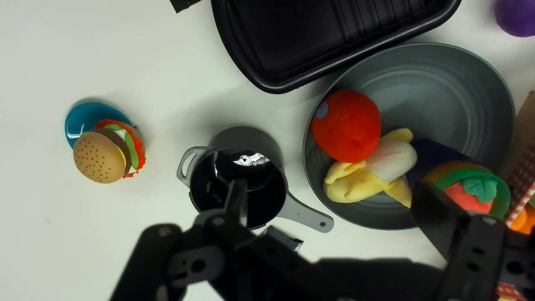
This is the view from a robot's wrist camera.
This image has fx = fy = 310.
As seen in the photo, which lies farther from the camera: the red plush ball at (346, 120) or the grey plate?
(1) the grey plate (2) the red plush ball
1
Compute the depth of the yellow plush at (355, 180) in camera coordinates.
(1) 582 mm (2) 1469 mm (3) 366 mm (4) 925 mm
3
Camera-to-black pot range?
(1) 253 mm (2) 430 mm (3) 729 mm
2
